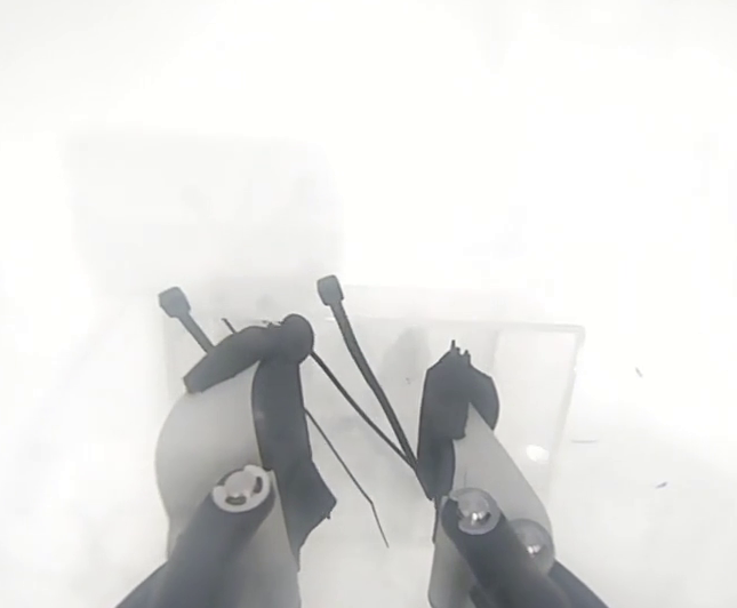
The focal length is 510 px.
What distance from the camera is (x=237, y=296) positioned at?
14.8 centimetres

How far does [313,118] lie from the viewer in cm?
14.3

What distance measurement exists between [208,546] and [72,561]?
0.113m

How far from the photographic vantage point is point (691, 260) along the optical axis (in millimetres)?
161

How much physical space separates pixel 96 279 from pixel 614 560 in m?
0.202

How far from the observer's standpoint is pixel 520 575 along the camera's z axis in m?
0.075

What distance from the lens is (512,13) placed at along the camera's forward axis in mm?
144

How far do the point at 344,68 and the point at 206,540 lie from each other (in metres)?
0.117

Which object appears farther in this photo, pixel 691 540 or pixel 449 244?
pixel 691 540

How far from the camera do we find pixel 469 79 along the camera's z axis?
0.146 meters

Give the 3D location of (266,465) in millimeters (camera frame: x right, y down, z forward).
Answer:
(-21, 35, 102)

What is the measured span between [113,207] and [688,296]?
172 mm

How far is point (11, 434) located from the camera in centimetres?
14.7

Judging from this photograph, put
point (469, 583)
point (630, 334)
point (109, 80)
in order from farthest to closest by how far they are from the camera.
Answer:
point (630, 334) > point (109, 80) > point (469, 583)

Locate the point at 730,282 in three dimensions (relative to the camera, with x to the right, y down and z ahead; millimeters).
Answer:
(115, -4, 164)

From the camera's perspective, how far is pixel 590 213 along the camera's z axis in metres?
0.155

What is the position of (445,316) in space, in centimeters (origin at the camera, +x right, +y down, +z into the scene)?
(2.3, 0.6, 15.6)

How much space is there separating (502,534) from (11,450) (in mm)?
146

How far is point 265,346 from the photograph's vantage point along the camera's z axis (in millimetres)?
130

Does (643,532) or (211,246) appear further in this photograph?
(643,532)

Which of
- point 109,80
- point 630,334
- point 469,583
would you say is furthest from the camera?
point 630,334

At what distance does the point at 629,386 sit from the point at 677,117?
8.0 centimetres
